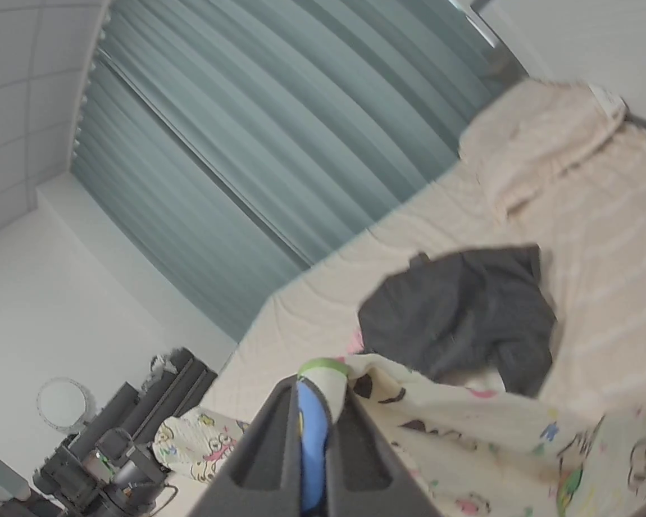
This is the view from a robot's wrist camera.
Q1. Along the viewing direction, how far away is the spot at pixel (365,180)?
A1. About 1.64 m from the camera.

Q2. need distance the spot at pixel (363,198) to the spot at pixel (95,253)
A2. 2.72 m

Q3. How much deeper does the spot at pixel (363,198) sit in the image than the spot at pixel (570,268)?
A3. My estimate is 1.29 m.

Q4. How far is the spot at pixel (385,253) from me, looking through this camera?
A4. I'd say 1.10 m.

Q5. The spot at pixel (570,268) to the spot at pixel (491,49), how far?
A5. Best guess: 1.25 m.

Q6. Work out how far the spot at pixel (95,253) is from the camera's viewpoint.
A6. That's 2.49 m.

Q7. Camera distance of the spot at pixel (491,49)?
A7. Roughly 1.07 m from the viewpoint.

